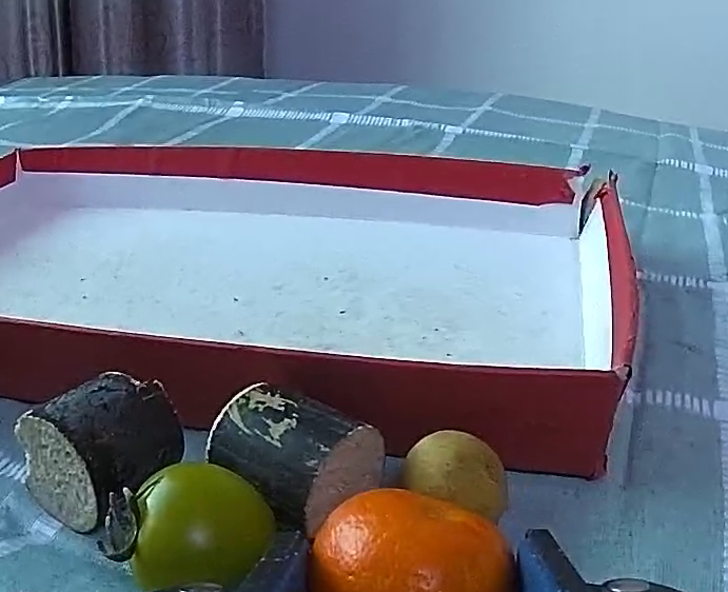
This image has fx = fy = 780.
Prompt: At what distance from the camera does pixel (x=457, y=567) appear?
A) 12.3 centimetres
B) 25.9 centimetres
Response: A) 12.3 centimetres

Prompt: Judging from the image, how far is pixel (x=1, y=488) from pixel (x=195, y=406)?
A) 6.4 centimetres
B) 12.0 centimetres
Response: A) 6.4 centimetres

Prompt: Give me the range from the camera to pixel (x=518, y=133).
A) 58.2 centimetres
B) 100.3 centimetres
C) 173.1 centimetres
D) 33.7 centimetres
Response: A) 58.2 centimetres

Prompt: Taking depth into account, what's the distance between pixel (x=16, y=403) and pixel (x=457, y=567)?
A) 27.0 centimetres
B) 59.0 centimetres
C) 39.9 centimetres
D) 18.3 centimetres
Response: D) 18.3 centimetres

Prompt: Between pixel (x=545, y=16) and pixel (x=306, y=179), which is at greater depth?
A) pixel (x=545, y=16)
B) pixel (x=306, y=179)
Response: A) pixel (x=545, y=16)

